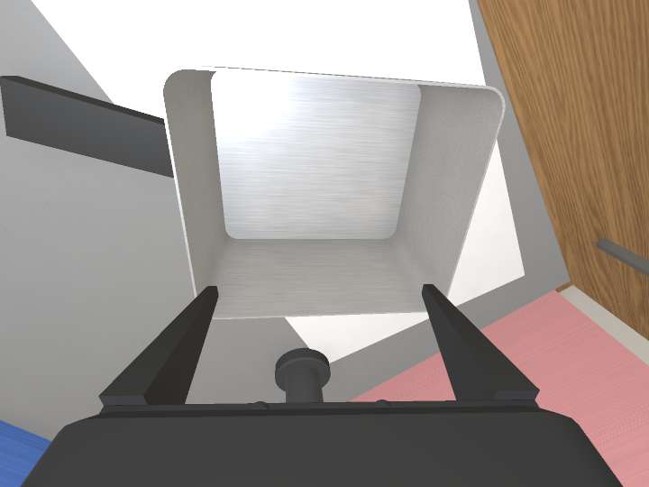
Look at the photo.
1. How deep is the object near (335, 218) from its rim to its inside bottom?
0.14 m.
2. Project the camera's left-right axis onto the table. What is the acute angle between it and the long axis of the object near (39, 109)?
18 deg.
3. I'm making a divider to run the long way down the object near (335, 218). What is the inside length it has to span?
0.22 m.
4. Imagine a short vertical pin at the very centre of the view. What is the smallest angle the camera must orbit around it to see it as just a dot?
30 deg.
